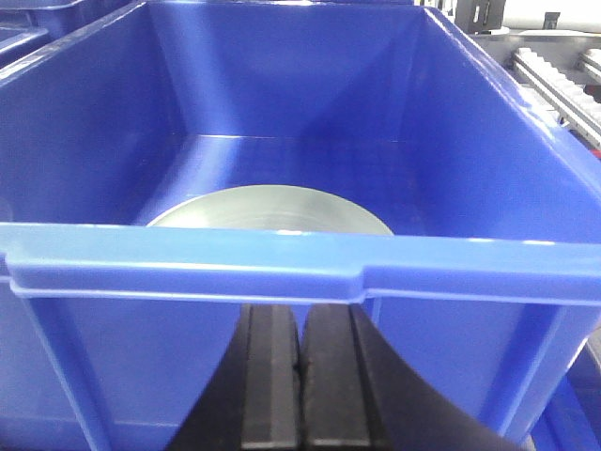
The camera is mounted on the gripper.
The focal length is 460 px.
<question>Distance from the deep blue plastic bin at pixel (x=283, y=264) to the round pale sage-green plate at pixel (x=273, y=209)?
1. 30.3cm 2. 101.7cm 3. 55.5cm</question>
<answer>1. 30.3cm</answer>
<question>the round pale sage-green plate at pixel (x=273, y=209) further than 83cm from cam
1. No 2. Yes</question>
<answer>1. No</answer>
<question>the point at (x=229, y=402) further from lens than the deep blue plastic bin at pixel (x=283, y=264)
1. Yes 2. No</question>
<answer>2. No</answer>
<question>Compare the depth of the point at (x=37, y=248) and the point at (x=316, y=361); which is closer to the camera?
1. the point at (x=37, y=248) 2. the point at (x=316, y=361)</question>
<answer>2. the point at (x=316, y=361)</answer>
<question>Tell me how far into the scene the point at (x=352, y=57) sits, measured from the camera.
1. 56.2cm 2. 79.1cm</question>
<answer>1. 56.2cm</answer>
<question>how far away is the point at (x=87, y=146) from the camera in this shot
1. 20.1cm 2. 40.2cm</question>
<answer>2. 40.2cm</answer>
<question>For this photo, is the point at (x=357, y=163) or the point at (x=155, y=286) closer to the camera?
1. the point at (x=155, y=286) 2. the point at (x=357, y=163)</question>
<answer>1. the point at (x=155, y=286)</answer>
